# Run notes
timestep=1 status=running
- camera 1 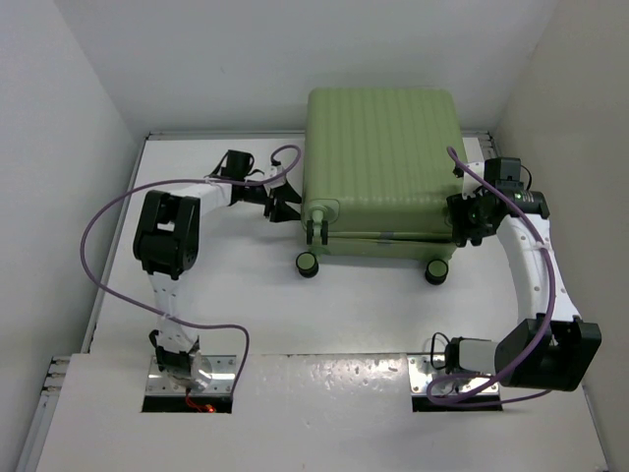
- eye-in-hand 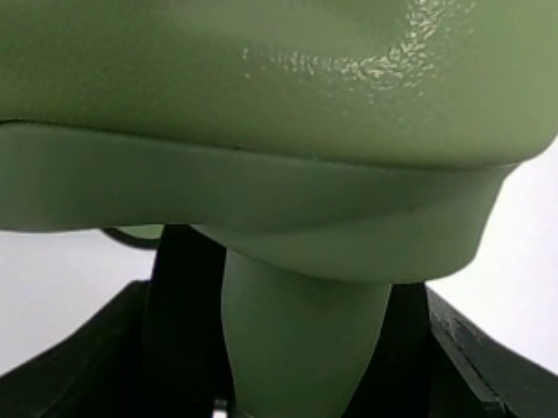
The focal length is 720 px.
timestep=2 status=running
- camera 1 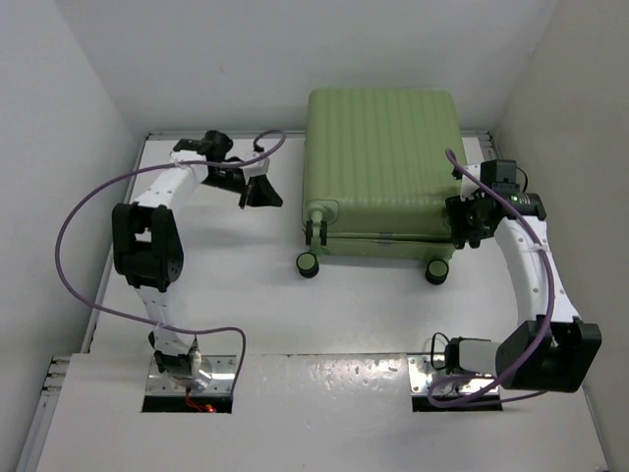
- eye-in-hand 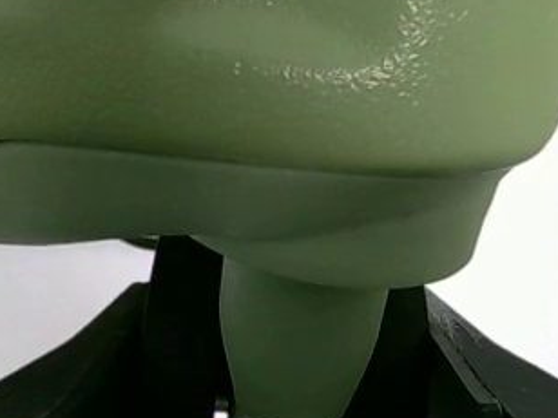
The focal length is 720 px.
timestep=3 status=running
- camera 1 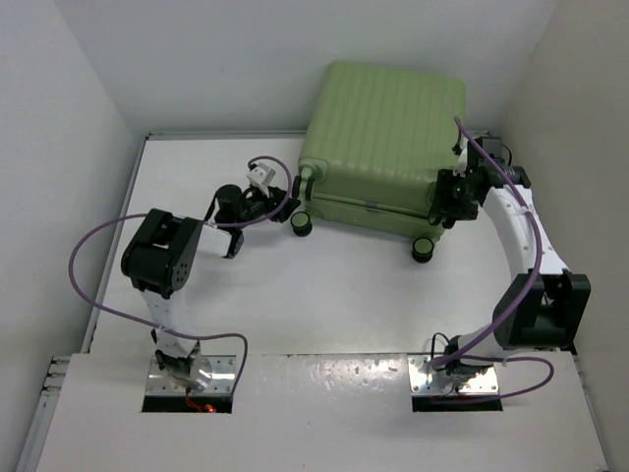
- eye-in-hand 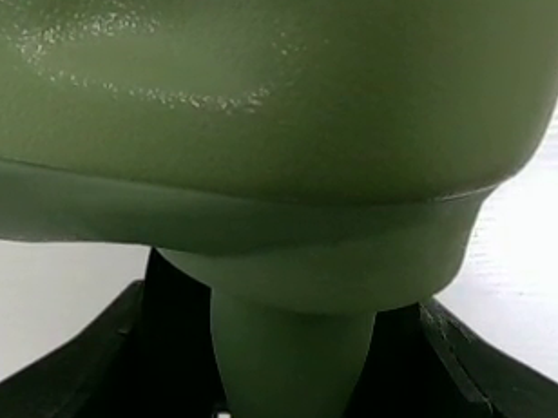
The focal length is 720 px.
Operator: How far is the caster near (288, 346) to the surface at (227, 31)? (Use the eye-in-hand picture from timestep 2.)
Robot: ~0.048 metres
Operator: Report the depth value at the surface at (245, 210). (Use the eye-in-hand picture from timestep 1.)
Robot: ~0.078 metres
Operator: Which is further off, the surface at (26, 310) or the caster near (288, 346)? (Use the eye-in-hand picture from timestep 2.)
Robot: The surface at (26, 310)
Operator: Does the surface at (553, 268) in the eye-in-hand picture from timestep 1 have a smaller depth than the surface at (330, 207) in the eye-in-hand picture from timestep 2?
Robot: Nope
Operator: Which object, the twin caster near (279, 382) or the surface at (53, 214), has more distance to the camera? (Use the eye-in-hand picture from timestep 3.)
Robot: The twin caster near (279, 382)
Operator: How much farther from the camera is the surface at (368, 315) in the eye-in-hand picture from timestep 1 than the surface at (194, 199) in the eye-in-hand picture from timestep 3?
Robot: 0.023 metres
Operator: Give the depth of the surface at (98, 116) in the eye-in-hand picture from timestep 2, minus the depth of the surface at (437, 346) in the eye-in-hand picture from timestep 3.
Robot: -0.031 metres
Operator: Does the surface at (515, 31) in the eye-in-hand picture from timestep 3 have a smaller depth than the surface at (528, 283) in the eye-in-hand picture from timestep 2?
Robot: Yep
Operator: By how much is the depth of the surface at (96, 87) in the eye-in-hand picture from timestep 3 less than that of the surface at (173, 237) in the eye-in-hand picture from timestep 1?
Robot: 0.042 metres
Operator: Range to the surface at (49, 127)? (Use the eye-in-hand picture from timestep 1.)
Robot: ~0.074 metres
